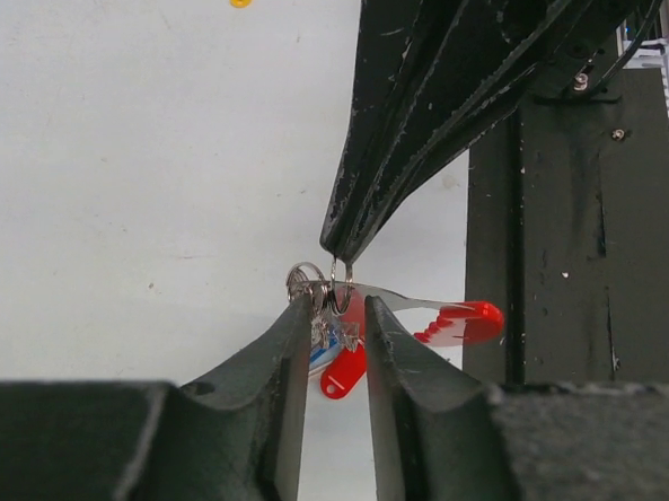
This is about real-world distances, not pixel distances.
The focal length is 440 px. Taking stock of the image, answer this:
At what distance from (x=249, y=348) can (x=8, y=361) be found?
34.6 centimetres

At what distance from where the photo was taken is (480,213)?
35.4 cm

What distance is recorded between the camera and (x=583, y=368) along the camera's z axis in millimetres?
299

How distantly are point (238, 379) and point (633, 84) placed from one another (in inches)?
16.80

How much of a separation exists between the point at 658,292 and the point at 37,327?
474 millimetres

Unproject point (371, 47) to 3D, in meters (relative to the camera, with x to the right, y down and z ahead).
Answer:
(0.008, -0.046, 0.099)

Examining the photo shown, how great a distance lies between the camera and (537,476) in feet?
0.099

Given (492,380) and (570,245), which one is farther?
(570,245)

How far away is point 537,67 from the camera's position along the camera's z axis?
0.404 feet

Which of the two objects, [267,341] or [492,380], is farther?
[492,380]

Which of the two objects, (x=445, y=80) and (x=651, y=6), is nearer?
(x=445, y=80)

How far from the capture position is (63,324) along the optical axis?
1.153 ft

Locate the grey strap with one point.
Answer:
(393, 301)

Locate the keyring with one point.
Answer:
[306,281]

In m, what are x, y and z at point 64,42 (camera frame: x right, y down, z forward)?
(-0.276, -0.213, 0.453)

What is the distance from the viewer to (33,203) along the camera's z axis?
0.392 meters

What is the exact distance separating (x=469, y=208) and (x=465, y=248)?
3.7cm

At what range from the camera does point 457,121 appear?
0.333 feet

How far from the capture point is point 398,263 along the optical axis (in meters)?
0.342
